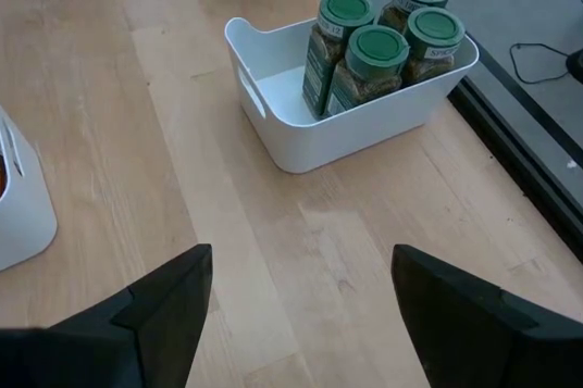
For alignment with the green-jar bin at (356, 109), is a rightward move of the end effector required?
Yes
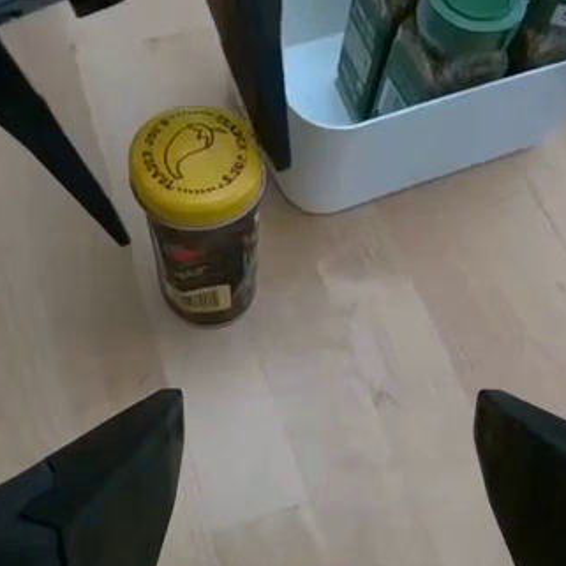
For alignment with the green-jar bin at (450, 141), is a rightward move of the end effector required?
Yes
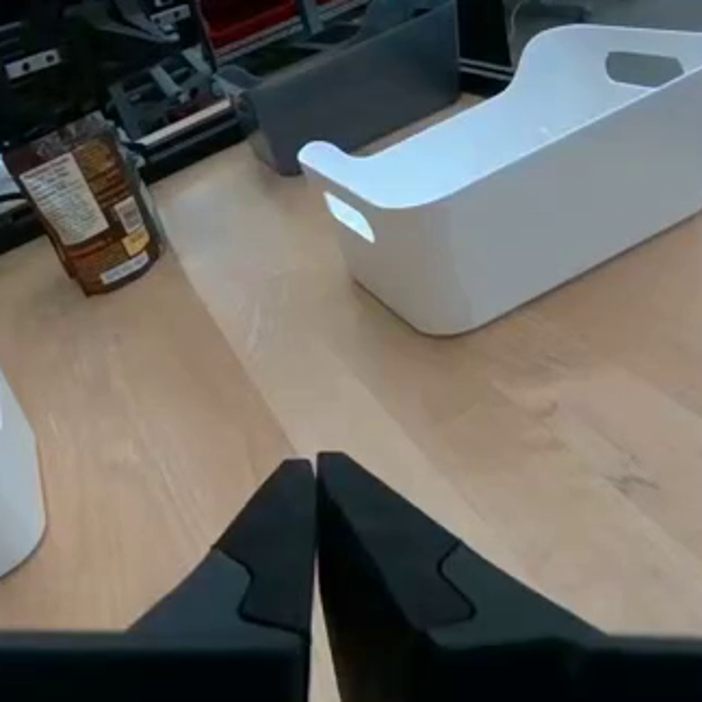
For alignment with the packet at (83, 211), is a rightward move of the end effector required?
No
